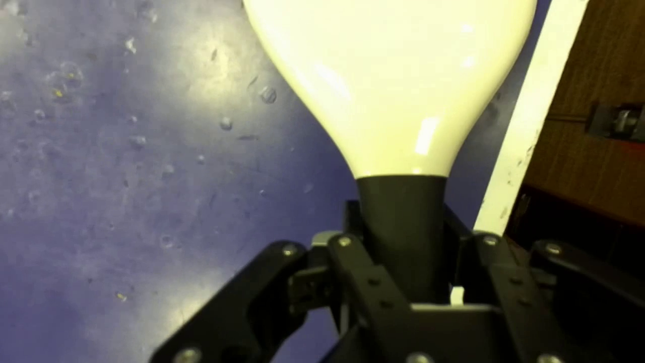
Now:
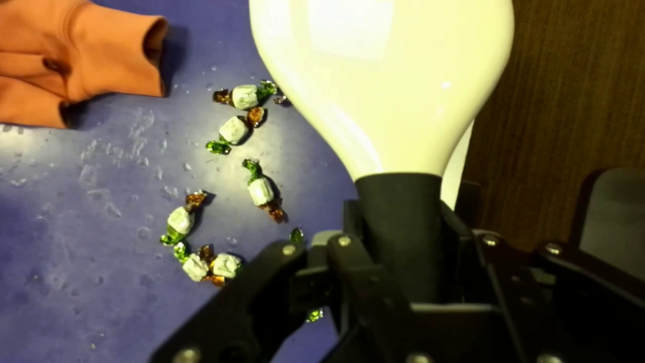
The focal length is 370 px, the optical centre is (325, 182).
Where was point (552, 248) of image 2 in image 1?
on the gripper
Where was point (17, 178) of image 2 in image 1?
out of view
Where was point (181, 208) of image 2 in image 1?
out of view
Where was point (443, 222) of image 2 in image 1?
on the gripper
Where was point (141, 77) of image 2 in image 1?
out of view
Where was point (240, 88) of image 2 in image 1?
out of view
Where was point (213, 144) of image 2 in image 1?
out of view
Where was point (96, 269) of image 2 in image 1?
out of view
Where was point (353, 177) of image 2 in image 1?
moved
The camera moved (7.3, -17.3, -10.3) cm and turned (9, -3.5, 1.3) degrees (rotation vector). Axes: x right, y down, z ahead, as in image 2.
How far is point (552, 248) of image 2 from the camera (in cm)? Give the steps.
In image 1: it moves with the camera, so can't triangulate
Depth ≈ 11.9 cm
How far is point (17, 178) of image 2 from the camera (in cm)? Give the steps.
In image 1: out of view, so can't triangulate
Depth ≈ 36.8 cm
